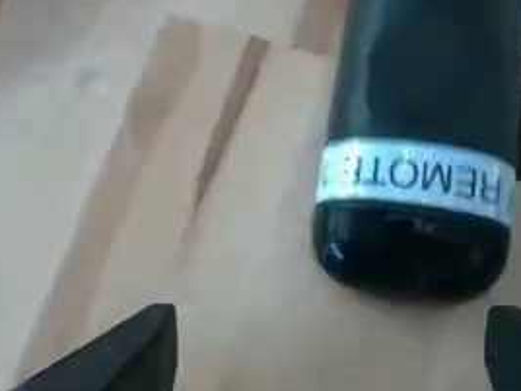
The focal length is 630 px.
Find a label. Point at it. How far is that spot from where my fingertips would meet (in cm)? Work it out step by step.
Where the fingertips would meet: pixel (329, 335), depth: about 11.0 cm
Label: pixel (407, 172), depth: about 13.2 cm
Forward = object depth - fingertip depth = 13.2 - 11.0 = 2.2 cm
Right of the fingertips: about 1.8 cm
Down from the fingertips: about -3.0 cm
Distance = sqrt(forward^2 + right^2 + down^2) = sqrt(2.2^2 + 1.8^2 + (-3.0)^2) = 4.1 cm
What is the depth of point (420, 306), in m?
0.146
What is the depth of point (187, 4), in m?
0.166
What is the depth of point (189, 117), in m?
0.159
